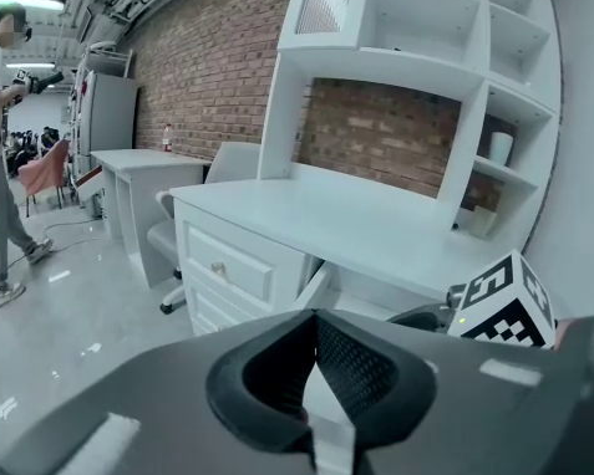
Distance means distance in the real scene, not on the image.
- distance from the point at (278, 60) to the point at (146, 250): 114 centimeters
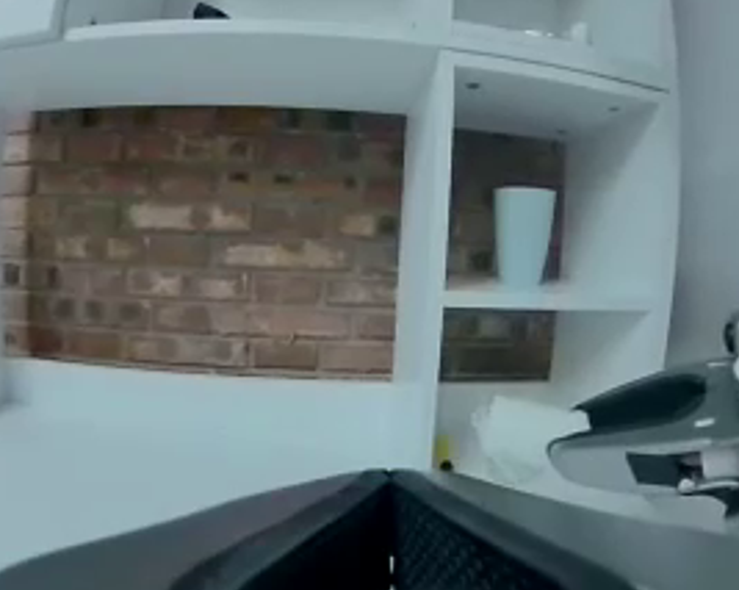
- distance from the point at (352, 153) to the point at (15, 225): 66 centimeters
